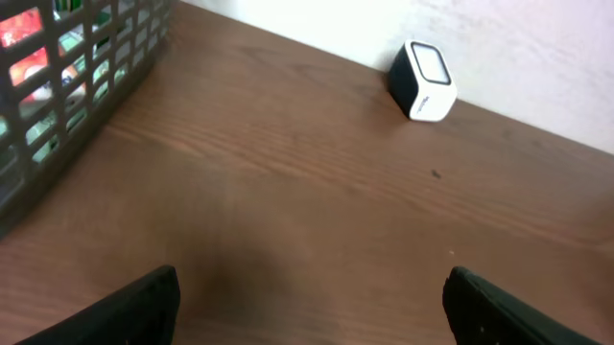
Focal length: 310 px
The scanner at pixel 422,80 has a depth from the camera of 0.496m.
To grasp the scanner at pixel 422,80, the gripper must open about 0.106m.
